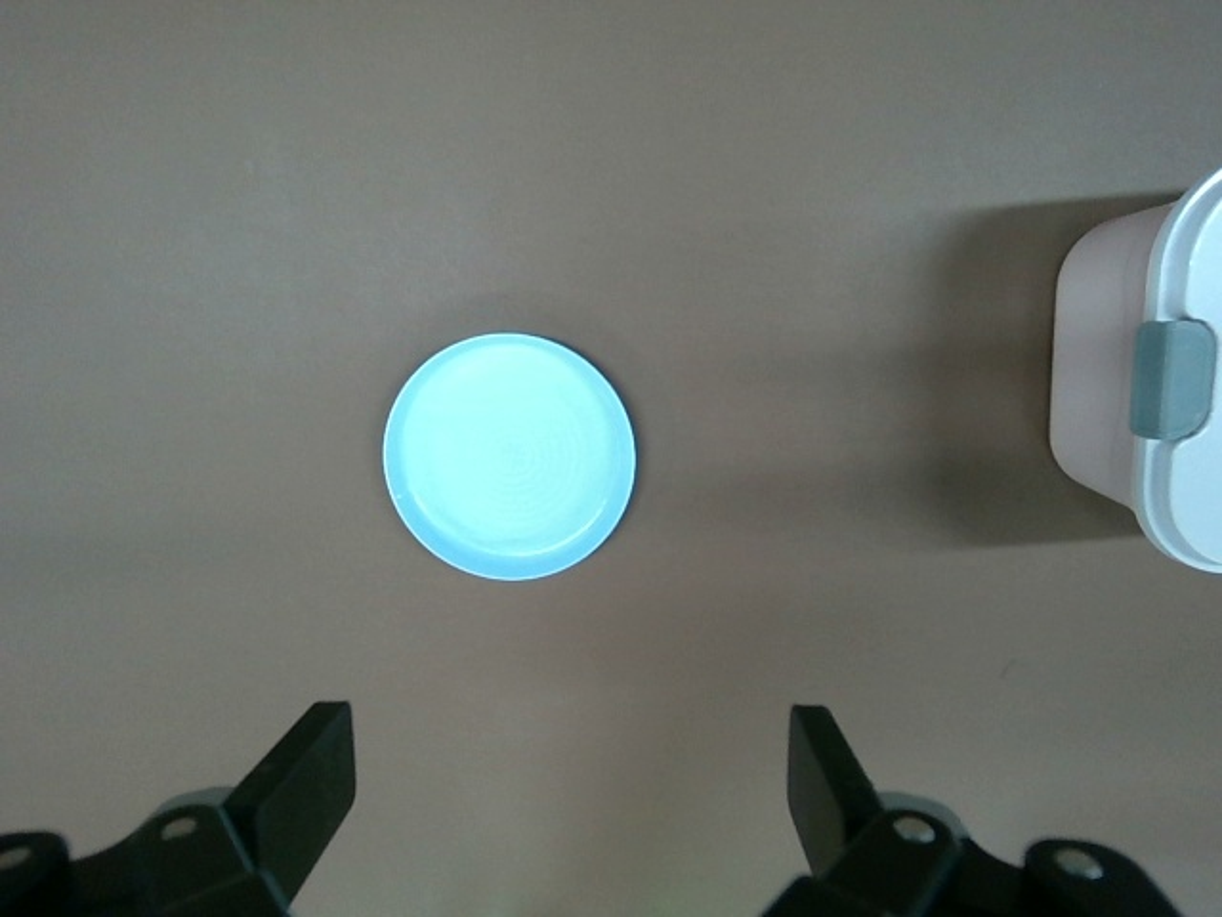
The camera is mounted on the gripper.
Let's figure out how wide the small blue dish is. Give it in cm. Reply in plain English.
Something like 18.6cm.
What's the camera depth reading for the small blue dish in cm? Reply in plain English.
56.1cm.
